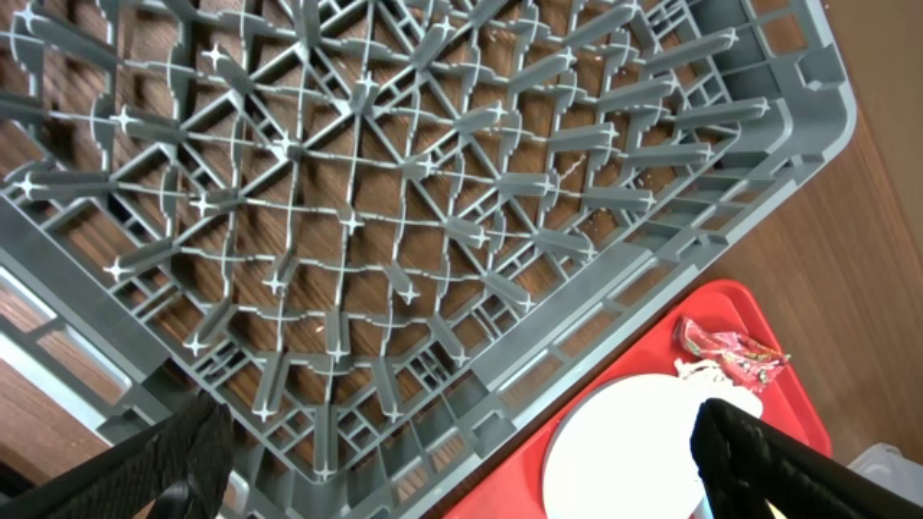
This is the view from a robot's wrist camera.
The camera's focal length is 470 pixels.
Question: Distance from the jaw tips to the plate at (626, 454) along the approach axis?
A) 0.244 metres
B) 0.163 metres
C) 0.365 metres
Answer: A

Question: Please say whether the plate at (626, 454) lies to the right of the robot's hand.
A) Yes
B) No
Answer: A

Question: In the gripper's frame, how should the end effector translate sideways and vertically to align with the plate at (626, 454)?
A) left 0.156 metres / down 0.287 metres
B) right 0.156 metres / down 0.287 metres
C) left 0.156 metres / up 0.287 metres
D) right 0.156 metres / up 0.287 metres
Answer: B

